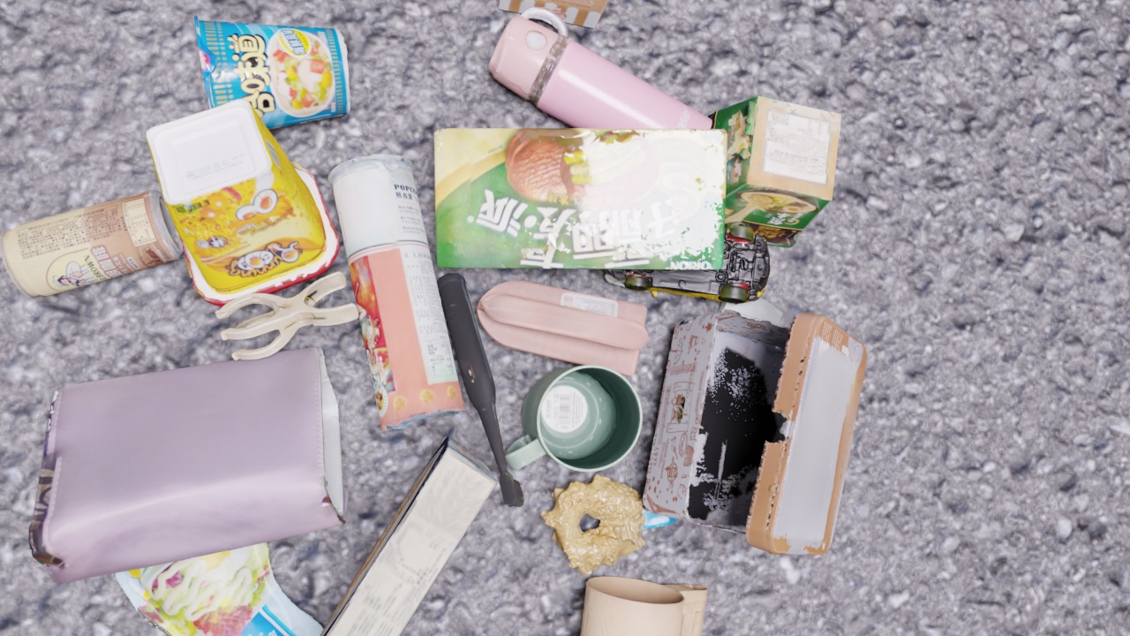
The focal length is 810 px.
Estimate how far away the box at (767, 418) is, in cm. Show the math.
Edges: (811, 314), (766, 551)
True size ≈ 19.3 cm
Size in the image = √((811 - 766)² + (551 - 314)²) = 241 px
Distance = focal length · true size / size in the image = 810 · 19.3 / 241 = 64.9 cm
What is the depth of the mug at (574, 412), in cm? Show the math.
Edges: (522, 418), (642, 418)
True size ≈ 10.0 cm
Size in the image = 642 - 522 = 120 px
Distance = focal length · true size / size in the image = 810 · 10.0 / 120 = 67.5 cm
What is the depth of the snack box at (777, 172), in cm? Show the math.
Edges: (778, 100), (778, 246)
True size ≈ 13.0 cm
Size in the image = 246 - 100 = 146 px
Distance = focal length · true size / size in the image = 810 · 13.0 / 146 = 72.1 cm
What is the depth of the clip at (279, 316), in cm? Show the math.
Edges: (231, 354), (360, 311)
True size ≈ 10.4 cm
Size in the image = √((360 - 231)² + (354 - 311)²) = 136 px
Distance = focal length · true size / size in the image = 810 · 10.4 / 136 = 61.9 cm
